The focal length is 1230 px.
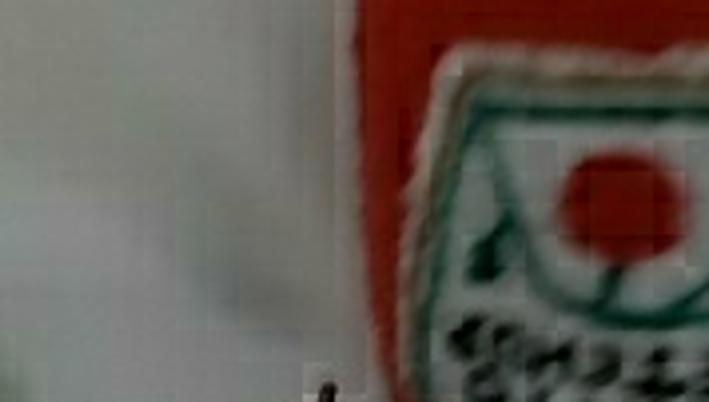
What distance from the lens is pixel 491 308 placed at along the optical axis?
153 mm

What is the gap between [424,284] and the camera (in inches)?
6.15

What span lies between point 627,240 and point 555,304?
12 millimetres

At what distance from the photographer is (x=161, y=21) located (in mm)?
196

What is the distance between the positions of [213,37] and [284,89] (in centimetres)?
1.4

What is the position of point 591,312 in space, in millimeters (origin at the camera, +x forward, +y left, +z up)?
(150, -29, -14)

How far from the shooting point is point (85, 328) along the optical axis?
19.7cm

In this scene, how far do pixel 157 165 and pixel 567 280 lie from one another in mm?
75

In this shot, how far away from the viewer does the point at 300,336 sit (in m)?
0.20

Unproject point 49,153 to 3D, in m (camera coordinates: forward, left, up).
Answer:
(0.196, 0.048, 0.007)

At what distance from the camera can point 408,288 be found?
15.8cm

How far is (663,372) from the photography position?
15.0 centimetres

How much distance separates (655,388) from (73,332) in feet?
0.31

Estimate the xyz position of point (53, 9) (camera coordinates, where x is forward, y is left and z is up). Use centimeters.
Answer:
(19.7, 4.7, 3.0)

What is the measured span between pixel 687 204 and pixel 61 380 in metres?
0.10

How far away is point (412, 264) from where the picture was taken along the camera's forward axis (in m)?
0.16

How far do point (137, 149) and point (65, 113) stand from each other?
0.01 m

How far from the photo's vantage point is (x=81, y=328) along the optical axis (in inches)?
7.74
